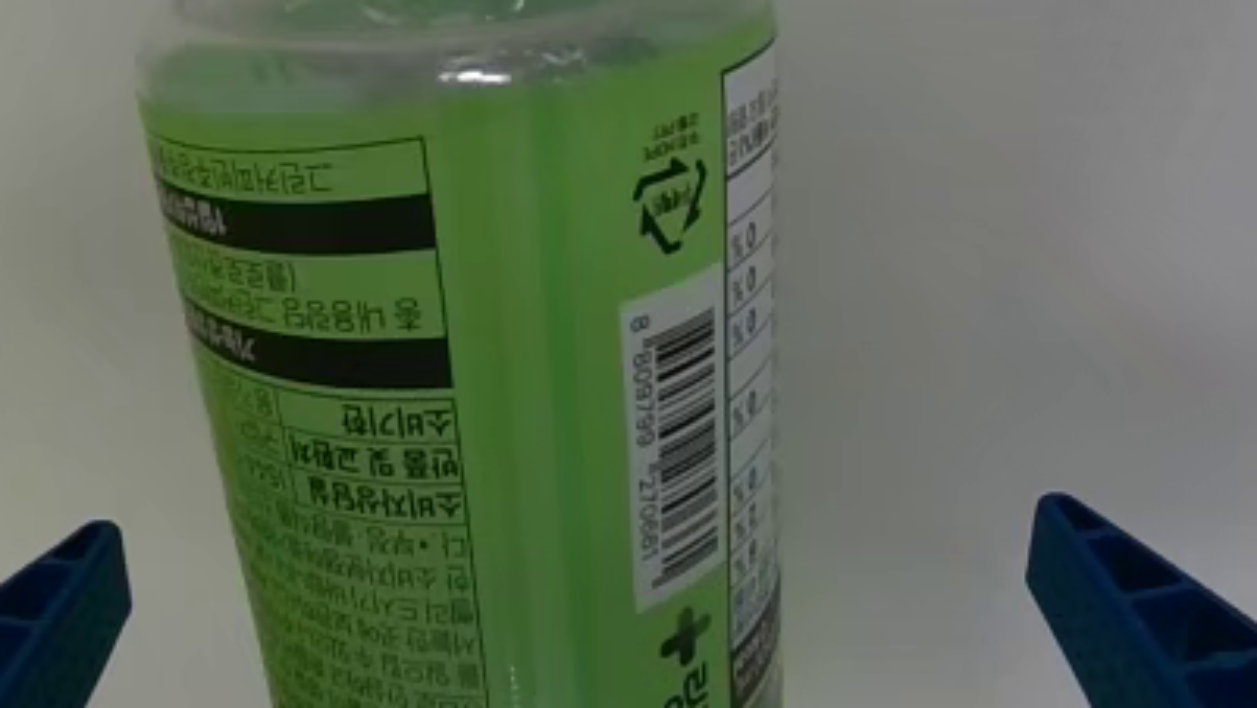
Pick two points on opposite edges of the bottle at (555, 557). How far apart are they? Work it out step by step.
Real size ≈ 5.8 cm
Edges: (239, 560), (778, 556)
Size in pixels = √((778 − 239)² + (560 − 556)²) = 539 px
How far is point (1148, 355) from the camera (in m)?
0.145
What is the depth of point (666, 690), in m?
0.124
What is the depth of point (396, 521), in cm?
11.1
